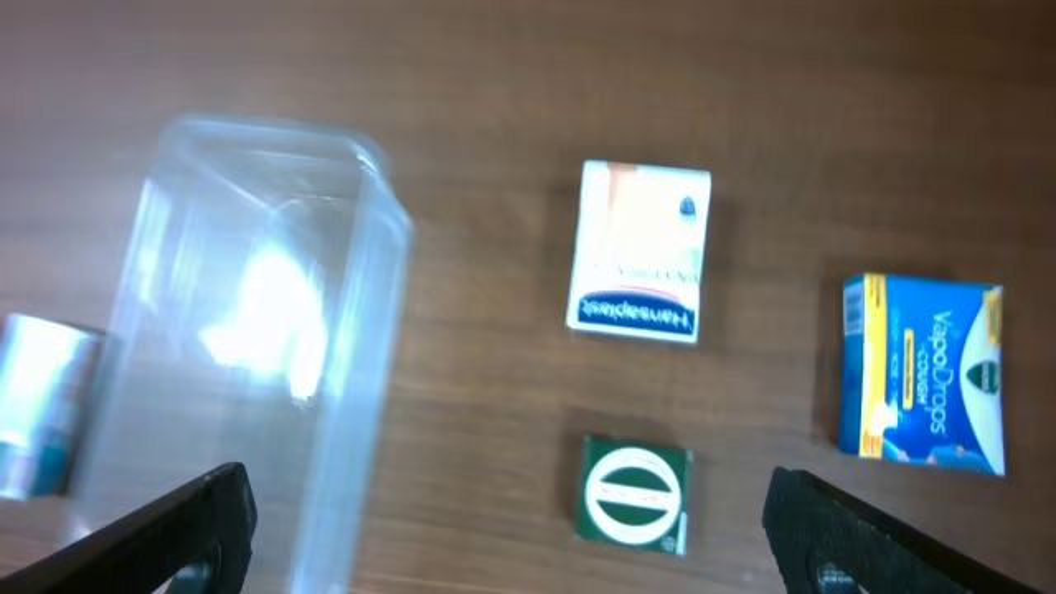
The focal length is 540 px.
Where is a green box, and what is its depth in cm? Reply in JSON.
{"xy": [636, 472], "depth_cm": 32.8}
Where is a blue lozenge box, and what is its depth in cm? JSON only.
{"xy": [921, 324], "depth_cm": 32.5}
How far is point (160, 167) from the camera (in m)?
0.42
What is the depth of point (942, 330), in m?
0.32
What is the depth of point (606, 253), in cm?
33.8
